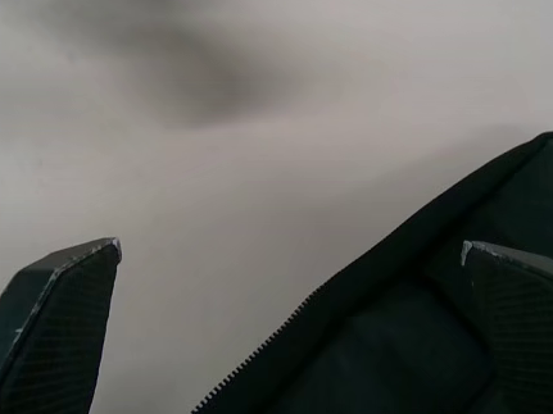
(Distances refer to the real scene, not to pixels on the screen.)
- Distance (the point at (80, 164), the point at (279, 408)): 10.8 cm
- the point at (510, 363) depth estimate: 8.8 cm
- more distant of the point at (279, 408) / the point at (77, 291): the point at (279, 408)
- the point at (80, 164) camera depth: 17.7 cm
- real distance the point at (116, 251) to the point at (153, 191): 8.1 cm
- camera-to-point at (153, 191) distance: 17.8 cm
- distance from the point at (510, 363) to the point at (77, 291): 7.3 cm
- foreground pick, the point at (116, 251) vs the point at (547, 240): the point at (116, 251)
